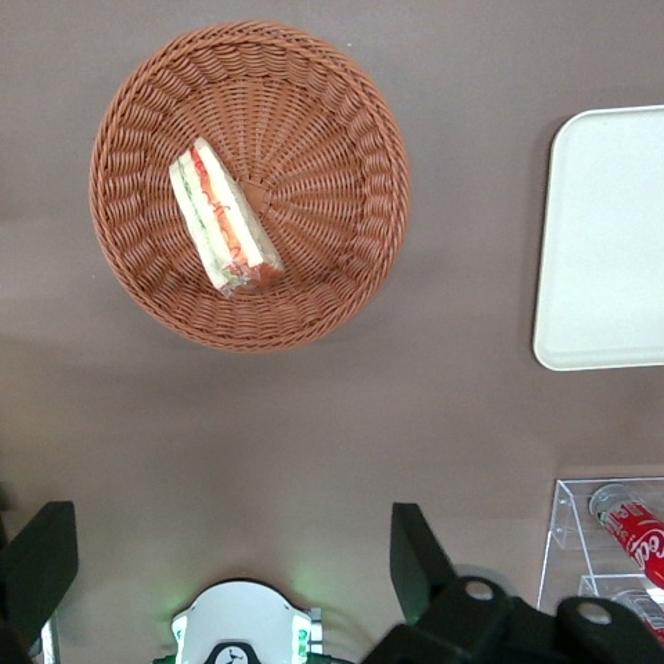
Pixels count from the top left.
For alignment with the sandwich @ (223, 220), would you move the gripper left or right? left
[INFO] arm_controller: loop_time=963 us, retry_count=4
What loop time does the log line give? The loop time is 963 us.
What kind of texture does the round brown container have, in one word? Woven
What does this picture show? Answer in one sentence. A robot's view from above of a grey surface with a wrapped sandwich in a round wicker basket, a white tray, and red-labelled bottles in a clear holder.
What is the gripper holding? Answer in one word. Nothing
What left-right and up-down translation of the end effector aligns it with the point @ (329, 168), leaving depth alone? Just 0.06 meters to the right and 0.16 meters up.
